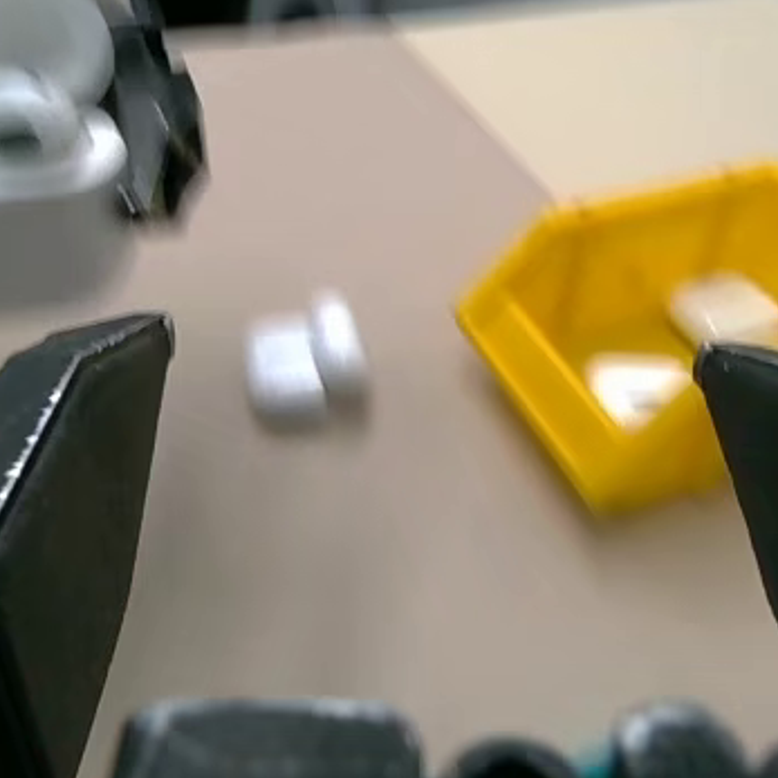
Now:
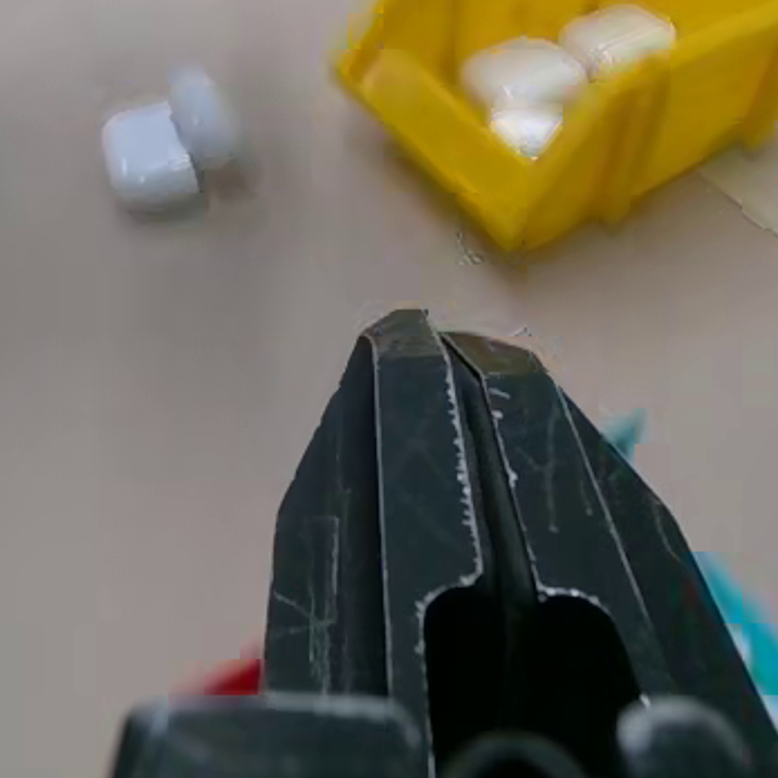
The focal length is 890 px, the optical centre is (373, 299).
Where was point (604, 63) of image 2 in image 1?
[709, 336]
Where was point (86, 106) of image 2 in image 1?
[236, 314]
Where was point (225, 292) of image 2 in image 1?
[332, 512]
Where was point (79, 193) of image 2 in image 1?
[219, 397]
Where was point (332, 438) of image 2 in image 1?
on the gripper
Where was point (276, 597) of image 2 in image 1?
on the gripper
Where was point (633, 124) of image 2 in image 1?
hidden
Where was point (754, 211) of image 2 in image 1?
out of view
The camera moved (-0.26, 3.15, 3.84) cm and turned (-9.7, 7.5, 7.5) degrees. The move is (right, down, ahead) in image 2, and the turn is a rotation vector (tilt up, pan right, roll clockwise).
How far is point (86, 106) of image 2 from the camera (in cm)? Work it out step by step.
Match in image 1: (236, 314)
Lens distortion: small
Without the rotation = (236, 314) rotated by (9.7, -7.5, -7.5) degrees = (105, 187)
Shift in y = 187 − 106 = 81 px
Pixels from centre = 187 − 299 = -112 px
Depth = (focal length × move down − pixels from centre × move ahead) / shift = (890 × 3.15 − (-112) × 3.84) / 81 = (2803.5 − (-430.08)) / 81 = 3233.58 / 81 = 39.9 cm
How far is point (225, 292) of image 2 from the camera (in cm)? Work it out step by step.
Match in image 1: (332, 512)
Lens distortion: small
Without the rotation = (332, 512) rotated by (9.7, -7.5, -7.5) degrees = (235, 370)
Shift in y = 370 − 292 = 78 px
Pixels from centre = 370 − 299 = 71 px
Depth = (focal length × move down − pixels from centre × move ahead) / shift = (890 × 3.15 − 71 × 3.84) / 78 = (2803.5 − 272.64) / 78 = 2530.86 / 78 = 32.4 cm
